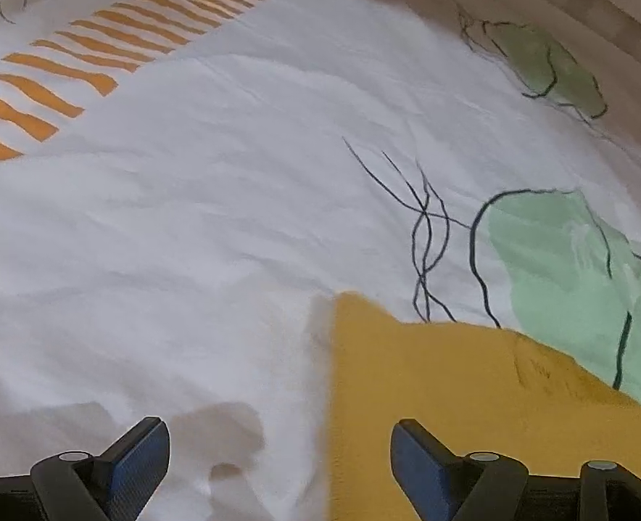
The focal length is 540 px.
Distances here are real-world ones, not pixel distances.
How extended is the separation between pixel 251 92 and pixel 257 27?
0.140m

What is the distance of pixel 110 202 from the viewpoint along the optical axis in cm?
26.2

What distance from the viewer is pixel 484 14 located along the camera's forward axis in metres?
0.800

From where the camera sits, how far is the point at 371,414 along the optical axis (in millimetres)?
225

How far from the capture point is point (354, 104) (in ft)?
1.447

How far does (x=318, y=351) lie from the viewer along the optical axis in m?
0.245

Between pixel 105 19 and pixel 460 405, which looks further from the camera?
pixel 105 19

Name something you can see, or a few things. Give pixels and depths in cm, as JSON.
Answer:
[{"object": "mustard-yellow garment", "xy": [541, 403], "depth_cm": 27.2}, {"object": "sheet", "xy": [69, 258], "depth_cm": 22.6}]

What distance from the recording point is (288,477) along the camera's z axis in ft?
0.635

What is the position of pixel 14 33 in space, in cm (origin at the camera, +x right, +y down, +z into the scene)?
(-23.6, -18.7, 35.4)

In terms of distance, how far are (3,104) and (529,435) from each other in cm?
35.2

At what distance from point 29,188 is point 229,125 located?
0.474 feet

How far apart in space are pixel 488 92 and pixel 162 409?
53.5 centimetres

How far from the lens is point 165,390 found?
0.652ft

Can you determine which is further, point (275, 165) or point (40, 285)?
point (275, 165)

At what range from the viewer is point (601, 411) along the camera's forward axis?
10.39 inches

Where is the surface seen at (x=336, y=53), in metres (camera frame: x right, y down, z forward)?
(0.017, -0.203, 0.505)
